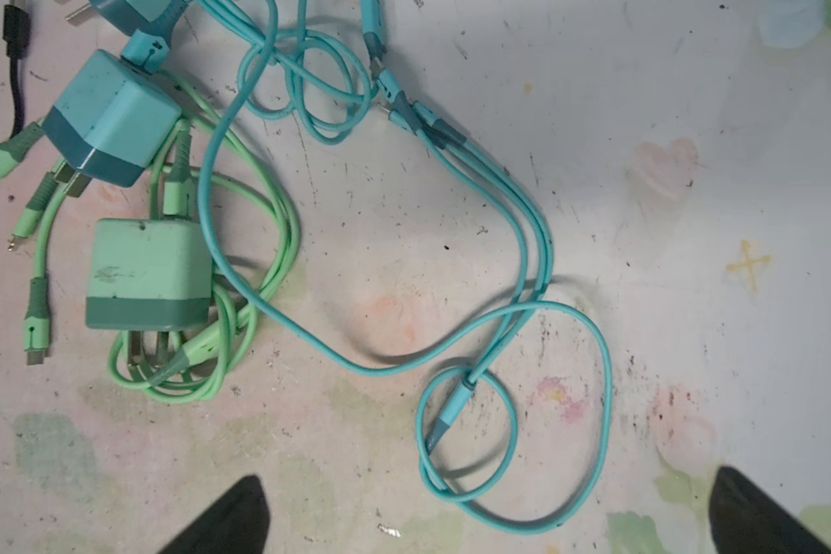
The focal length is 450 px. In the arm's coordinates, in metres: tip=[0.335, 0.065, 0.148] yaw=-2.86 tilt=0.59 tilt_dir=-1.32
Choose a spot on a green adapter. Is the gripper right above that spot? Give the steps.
Green adapter: at (151, 258)
Going straight down, the gripper lands at: (471, 385)
Offset right in the image ≈ -0.138 m
Offset up in the image ≈ 0.055 m
Image right, in the arm's axes = (cos(yaw), sin(yaw)) = (cos(-2.86), sin(-2.86)) = (-0.961, -0.278)
Image up, in the arm's axes = (-sin(yaw), cos(yaw)) = (0.278, -0.961)
Move = offset right · image right + offset up · image up = -0.138 · (-0.961, -0.278) + 0.055 · (0.278, -0.961) = (0.148, -0.014) m
Goal = tip + move = (0.335, 0.065) + (0.148, -0.014) = (0.483, 0.051) m
Length of the move = √(0.148² + (-0.014)²) = 0.149 m
Lined up (within 0.02 m)? 0.149 ≥ 0.02, so no
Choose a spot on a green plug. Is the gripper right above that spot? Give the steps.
Green plug: at (36, 327)
Going straight down, the gripper lands at: (471, 385)
Offset right in the image ≈ -0.209 m
Offset up in the image ≈ 0.026 m
Image right, in the arm's axes = (cos(yaw), sin(yaw)) = (cos(-2.86), sin(-2.86)) = (-0.961, -0.278)
Image up, in the arm's axes = (-sin(yaw), cos(yaw)) = (0.278, -0.961)
Move = offset right · image right + offset up · image up = -0.209 · (-0.961, -0.278) + 0.026 · (0.278, -0.961) = (0.208, 0.033) m
Goal = tip + move = (0.335, 0.065) + (0.208, 0.033) = (0.543, 0.098) m
Length of the move = √(0.208² + 0.033²) = 0.211 m
Lined up (within 0.02 m)? 0.211 ≥ 0.02, so no
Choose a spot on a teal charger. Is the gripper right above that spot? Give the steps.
Teal charger: at (111, 117)
Going straight down, the gripper lands at: (471, 385)
Offset right in the image ≈ -0.158 m
Offset up in the image ≈ 0.112 m
Image right, in the arm's axes = (cos(yaw), sin(yaw)) = (cos(-2.86), sin(-2.86)) = (-0.961, -0.278)
Image up, in the arm's axes = (-sin(yaw), cos(yaw)) = (0.278, -0.961)
Move = offset right · image right + offset up · image up = -0.158 · (-0.961, -0.278) + 0.112 · (0.278, -0.961) = (0.183, -0.064) m
Goal = tip + move = (0.335, 0.065) + (0.183, -0.064) = (0.518, 0.001) m
Length of the move = √(0.183² + (-0.064)²) = 0.194 m
Lined up (within 0.02 m)? 0.194 ≥ 0.02, so no
